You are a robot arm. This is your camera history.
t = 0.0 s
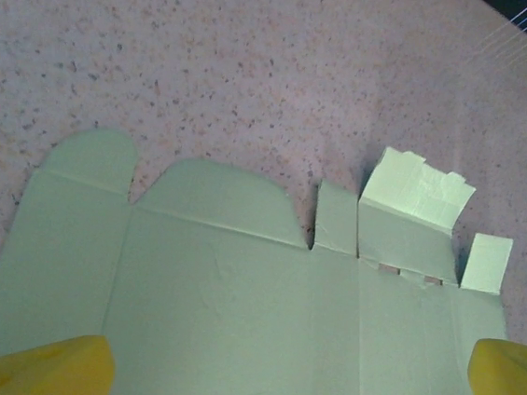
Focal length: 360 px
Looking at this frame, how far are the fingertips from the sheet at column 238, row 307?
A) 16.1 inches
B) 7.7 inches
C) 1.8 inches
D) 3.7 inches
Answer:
D
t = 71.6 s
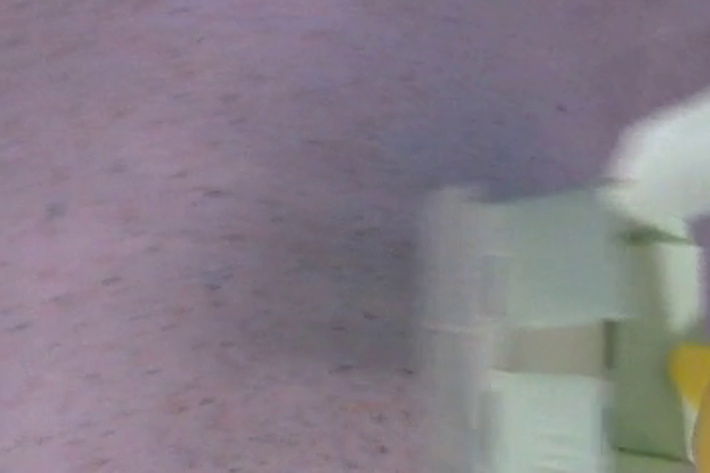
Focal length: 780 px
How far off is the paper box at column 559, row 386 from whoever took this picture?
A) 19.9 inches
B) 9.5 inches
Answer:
B
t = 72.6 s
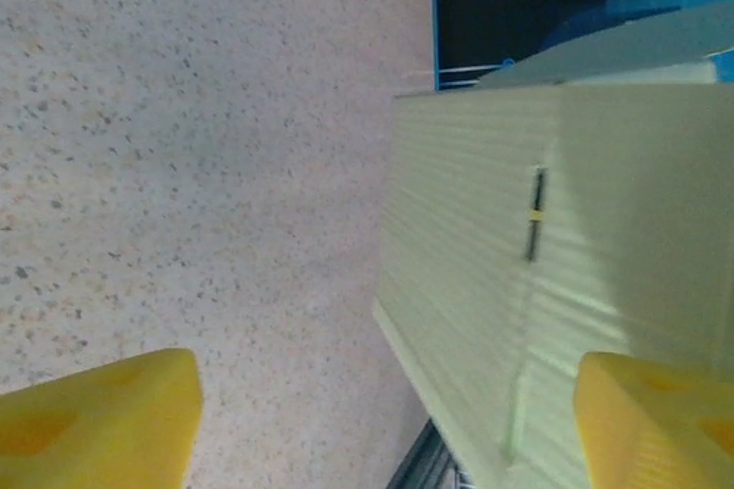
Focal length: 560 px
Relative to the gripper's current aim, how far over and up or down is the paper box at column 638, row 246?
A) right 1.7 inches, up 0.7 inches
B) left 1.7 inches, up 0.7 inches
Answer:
A
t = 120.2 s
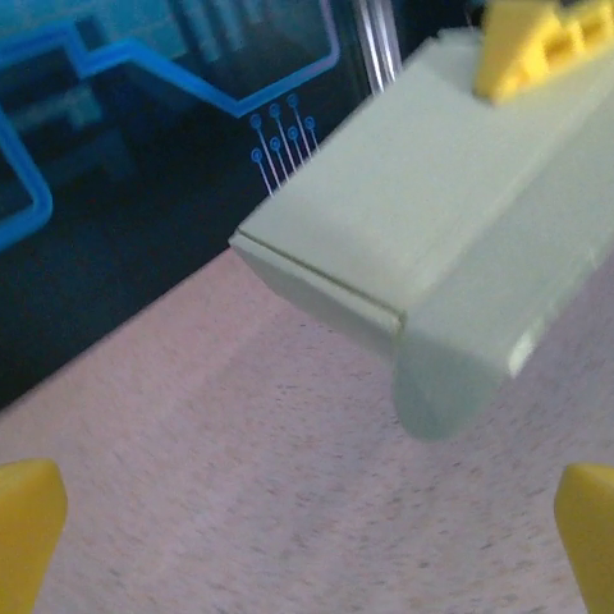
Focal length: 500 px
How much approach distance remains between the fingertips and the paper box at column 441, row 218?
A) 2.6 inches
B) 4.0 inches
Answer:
B
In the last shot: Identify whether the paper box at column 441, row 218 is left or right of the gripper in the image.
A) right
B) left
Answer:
A
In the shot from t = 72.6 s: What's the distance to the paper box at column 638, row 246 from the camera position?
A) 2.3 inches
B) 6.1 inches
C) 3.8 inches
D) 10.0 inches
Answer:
C
